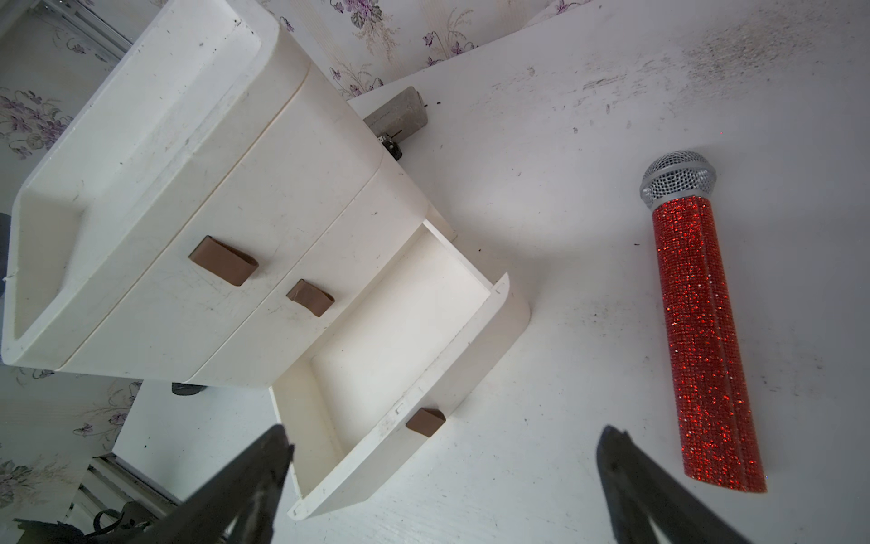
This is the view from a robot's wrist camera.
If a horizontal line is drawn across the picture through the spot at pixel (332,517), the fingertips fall above it.
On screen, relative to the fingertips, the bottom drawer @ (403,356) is higher.
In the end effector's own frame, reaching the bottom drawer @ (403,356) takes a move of 4.1 cm left, 14.8 cm down and 20.7 cm forward.
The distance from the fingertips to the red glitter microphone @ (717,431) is 20.2 cm.
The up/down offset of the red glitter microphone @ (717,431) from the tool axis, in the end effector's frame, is 8.0 cm down.
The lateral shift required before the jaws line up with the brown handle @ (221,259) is 15.4 cm left.
